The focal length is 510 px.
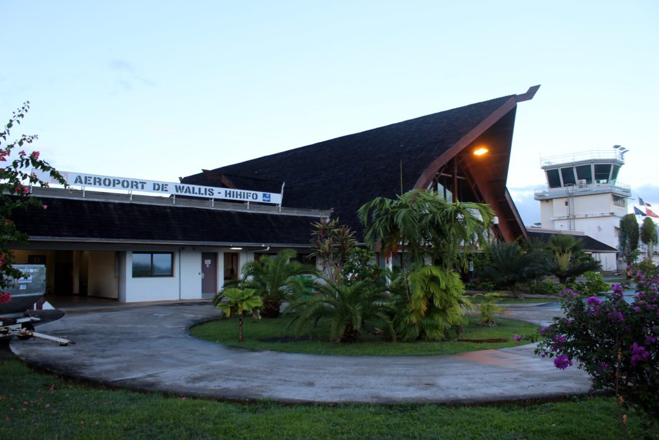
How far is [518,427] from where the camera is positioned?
566 cm

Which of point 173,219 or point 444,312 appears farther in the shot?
point 173,219

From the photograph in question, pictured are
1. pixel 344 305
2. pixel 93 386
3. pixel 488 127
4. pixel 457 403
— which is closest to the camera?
pixel 457 403

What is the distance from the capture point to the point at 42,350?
34.7 feet

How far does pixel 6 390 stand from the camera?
749 centimetres

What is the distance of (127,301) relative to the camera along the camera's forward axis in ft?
72.4

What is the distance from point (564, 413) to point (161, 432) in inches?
185

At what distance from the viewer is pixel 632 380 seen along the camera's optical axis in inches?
193

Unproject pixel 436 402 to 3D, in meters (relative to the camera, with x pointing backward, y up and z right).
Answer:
(-6.62, -2.35, 1.37)

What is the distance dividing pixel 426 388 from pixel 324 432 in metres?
2.37

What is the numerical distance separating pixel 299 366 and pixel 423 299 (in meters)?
3.85

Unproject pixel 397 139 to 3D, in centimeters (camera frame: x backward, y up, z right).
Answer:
(-3117, 489, 413)

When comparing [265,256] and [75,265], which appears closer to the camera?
[265,256]

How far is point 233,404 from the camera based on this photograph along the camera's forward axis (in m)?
6.69

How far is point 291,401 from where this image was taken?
6.73 meters

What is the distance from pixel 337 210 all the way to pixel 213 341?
16.8m

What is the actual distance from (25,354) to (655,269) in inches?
426

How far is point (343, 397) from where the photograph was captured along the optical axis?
22.7 ft

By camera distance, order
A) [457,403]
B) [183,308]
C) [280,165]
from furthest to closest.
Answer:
[280,165] → [183,308] → [457,403]

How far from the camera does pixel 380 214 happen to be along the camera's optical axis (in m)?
12.4

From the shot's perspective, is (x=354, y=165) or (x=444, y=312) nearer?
(x=444, y=312)

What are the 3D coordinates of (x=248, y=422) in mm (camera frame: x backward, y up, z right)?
(-5852, -2312, -921)

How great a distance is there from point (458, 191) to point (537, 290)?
7.43 metres
